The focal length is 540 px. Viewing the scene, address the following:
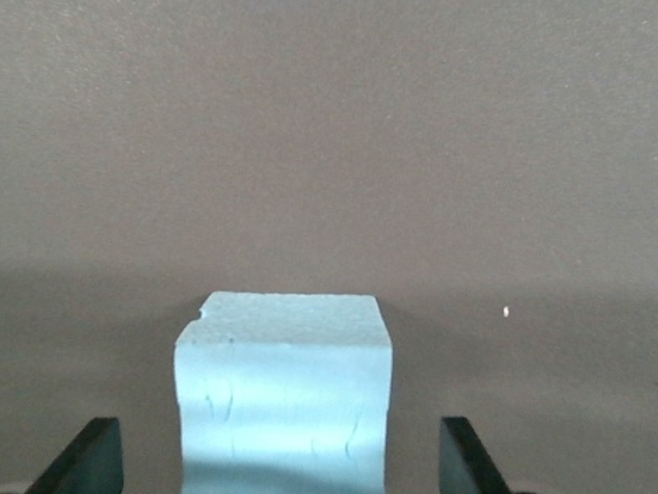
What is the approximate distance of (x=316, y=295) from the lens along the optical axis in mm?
198

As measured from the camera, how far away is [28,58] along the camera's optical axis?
0.594 feet

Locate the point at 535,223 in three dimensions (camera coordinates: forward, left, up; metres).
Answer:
(0.198, -0.074, 0.008)

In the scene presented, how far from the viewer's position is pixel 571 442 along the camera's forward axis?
0.211 metres

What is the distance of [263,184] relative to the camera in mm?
191

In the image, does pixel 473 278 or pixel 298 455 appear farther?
pixel 473 278

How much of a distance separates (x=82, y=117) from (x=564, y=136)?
0.169m

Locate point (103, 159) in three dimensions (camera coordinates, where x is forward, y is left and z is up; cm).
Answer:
(18.7, 8.0, 3.1)

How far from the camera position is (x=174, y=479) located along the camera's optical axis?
206 mm

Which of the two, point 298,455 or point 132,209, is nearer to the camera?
point 298,455

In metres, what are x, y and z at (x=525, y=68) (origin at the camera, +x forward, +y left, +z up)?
(0.189, -0.068, 0.062)

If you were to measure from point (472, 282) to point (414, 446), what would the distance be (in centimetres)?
6.7

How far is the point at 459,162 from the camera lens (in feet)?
0.634

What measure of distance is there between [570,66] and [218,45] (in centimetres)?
12.1

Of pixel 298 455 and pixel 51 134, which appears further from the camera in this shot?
pixel 51 134

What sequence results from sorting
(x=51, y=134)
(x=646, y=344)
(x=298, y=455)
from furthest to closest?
(x=646, y=344) > (x=51, y=134) > (x=298, y=455)

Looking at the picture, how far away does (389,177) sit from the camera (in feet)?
0.633

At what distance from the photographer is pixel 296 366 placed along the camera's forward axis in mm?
135

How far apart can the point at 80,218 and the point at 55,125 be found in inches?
1.31

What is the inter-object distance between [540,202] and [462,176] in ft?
0.099

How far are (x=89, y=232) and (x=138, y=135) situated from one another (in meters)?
0.039

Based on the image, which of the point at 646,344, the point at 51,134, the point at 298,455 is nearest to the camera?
the point at 298,455

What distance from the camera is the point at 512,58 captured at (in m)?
0.189
